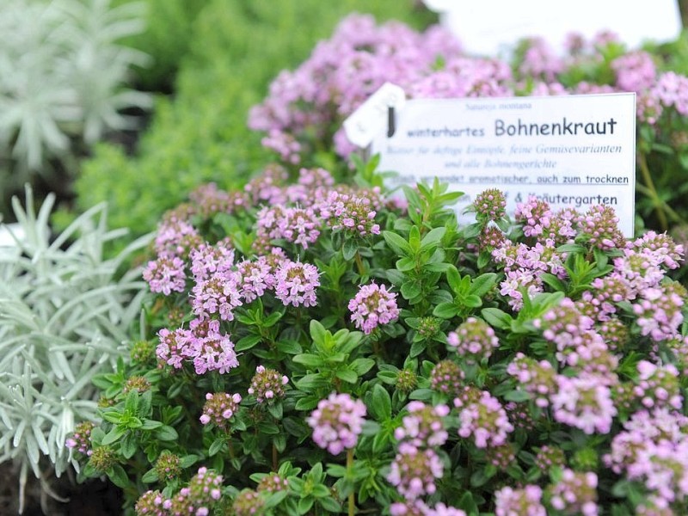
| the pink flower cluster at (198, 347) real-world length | 1 inch |
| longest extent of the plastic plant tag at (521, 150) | 4 inches |
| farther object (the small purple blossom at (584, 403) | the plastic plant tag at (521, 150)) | The plastic plant tag |
